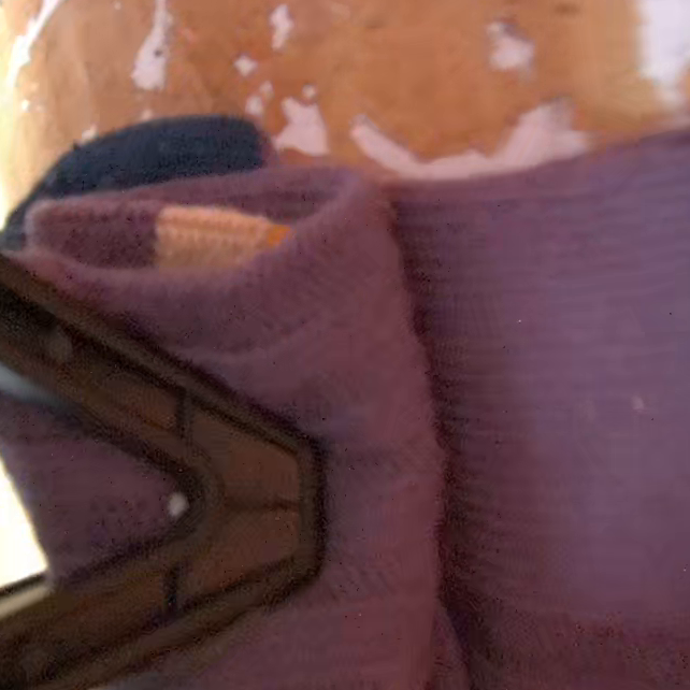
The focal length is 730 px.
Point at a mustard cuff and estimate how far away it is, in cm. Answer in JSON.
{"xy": [214, 240], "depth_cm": 8.0}
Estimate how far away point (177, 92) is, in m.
0.114
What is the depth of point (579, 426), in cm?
8.4
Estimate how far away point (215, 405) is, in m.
0.078
